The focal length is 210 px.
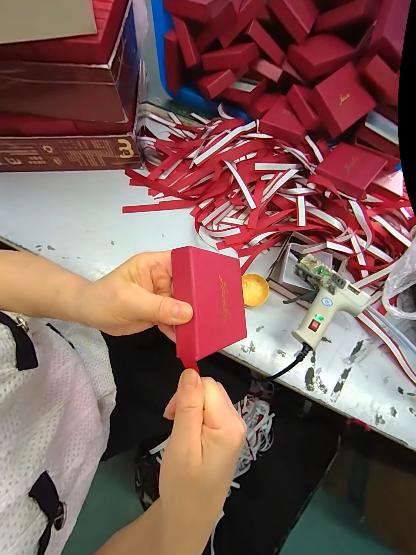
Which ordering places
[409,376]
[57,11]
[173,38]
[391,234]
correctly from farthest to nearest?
[173,38] > [391,234] > [409,376] > [57,11]

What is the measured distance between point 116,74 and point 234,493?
3.438 ft

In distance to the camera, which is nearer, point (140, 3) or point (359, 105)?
point (359, 105)

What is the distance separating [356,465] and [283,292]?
81.6cm

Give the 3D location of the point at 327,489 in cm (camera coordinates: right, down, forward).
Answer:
(47.1, 83.6, 81.4)

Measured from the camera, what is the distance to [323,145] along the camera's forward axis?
0.415 meters

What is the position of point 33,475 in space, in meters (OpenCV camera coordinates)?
(-0.138, 0.156, 0.163)

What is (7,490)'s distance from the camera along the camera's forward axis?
148mm

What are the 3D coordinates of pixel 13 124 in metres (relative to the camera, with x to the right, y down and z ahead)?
(-0.314, -0.248, 0.334)

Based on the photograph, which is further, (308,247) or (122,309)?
(308,247)

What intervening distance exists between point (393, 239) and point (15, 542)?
558 mm

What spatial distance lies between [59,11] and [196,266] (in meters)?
0.317

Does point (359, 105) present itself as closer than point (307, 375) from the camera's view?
No

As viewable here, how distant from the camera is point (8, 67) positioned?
27.4 cm

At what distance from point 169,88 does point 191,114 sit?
0.074 m

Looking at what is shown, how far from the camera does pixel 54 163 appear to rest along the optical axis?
0.408m

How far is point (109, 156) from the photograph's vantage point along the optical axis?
400 millimetres

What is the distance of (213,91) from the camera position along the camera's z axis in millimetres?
419

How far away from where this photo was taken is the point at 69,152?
0.384m

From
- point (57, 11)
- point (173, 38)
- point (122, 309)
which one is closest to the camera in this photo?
point (122, 309)

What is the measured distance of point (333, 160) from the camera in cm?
38.1

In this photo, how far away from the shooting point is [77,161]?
0.407 meters

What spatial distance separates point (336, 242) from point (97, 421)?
1.406 feet
